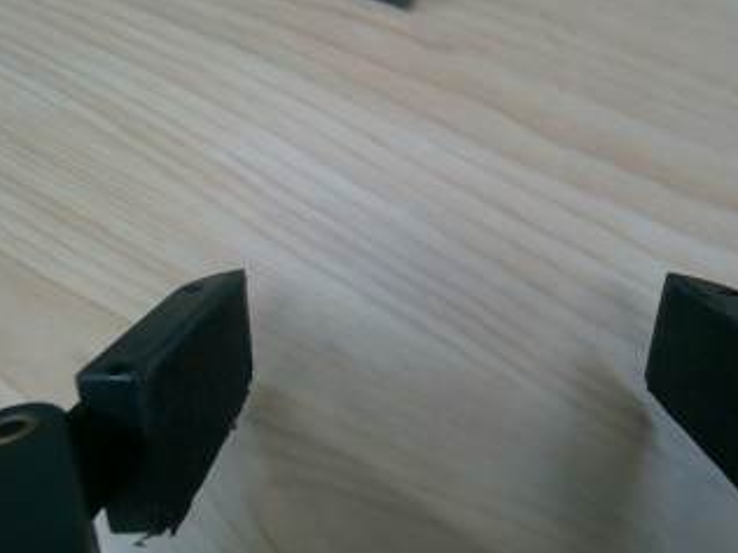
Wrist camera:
Determine the additional camera distance of point (61, 236) over point (697, 302).
A: 5.5 centimeters
B: 18.4 centimeters
C: 8.2 centimeters
D: 12.3 centimeters

A

Along the viewing direction, how far away is point (342, 451)?
A: 22.0 centimeters
B: 47.0 centimeters
C: 10.3 centimeters

C

What's the front-to-back distance from point (251, 423) to point (206, 31), relative to the camera?
A: 12.1 centimeters
B: 1.5 centimeters
C: 3.0 centimeters
D: 6.0 centimeters

D

Point (202, 150) is how far from point (342, 451)?
A: 9.1 centimeters
B: 18.8 centimeters

A

I need to know if point (54, 75) is closer than 9 centimeters to the camera.
A: Yes
B: No

B

Give me the depth of point (202, 150).
A: 14.3 centimeters
B: 27.6 centimeters
C: 7.4 centimeters

A

